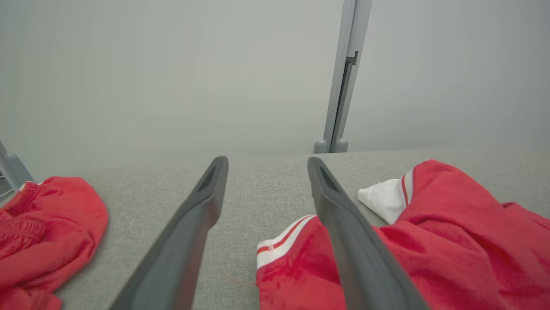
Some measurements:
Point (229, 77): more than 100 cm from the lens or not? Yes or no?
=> No.
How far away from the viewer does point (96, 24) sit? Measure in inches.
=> About 18.0 in.
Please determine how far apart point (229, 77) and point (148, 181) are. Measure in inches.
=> About 13.4 in.
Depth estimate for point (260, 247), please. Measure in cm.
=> About 17.3 cm.
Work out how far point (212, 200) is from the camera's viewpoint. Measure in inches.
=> About 3.1 in.
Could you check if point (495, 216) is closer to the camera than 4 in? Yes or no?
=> No.
